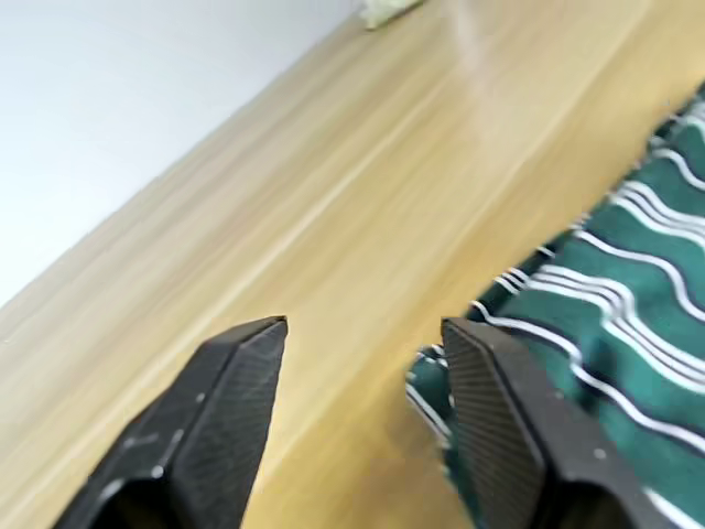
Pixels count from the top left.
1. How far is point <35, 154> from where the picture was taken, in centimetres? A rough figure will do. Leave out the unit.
42
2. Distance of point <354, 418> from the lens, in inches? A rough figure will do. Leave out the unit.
6
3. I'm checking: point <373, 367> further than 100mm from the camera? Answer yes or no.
Yes.
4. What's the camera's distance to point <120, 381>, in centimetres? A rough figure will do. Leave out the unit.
24
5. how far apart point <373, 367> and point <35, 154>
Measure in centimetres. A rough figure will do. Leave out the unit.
53
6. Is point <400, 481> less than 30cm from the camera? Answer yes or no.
Yes.
